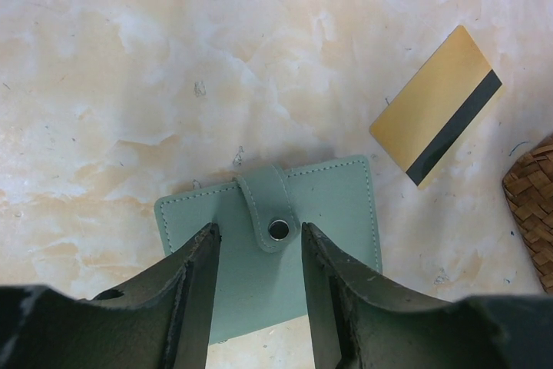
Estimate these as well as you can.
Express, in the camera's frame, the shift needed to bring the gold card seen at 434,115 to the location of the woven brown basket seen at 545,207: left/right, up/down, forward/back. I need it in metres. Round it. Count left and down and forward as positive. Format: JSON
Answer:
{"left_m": -0.07, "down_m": 0.05, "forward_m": 0.00}
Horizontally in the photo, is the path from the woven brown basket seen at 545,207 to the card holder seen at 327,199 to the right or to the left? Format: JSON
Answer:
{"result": "left"}
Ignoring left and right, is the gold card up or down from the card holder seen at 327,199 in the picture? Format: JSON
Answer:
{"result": "up"}
